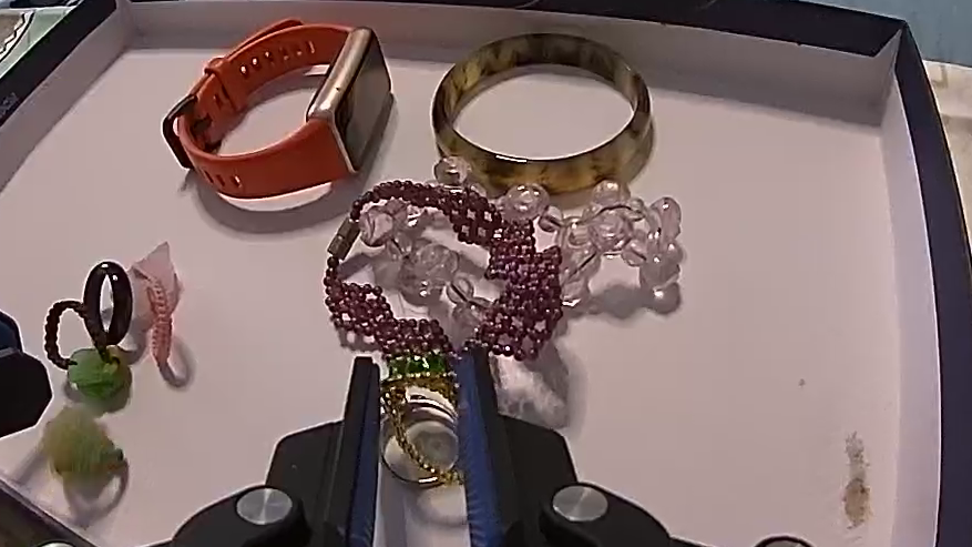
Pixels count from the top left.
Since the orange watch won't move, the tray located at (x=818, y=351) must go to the left in the image to meet it.
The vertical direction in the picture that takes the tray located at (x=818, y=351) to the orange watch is up.
